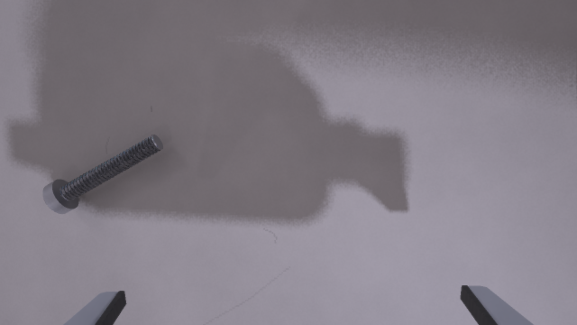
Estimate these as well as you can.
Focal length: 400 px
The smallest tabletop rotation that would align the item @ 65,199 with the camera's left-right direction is 28 deg.
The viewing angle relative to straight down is 7 deg.
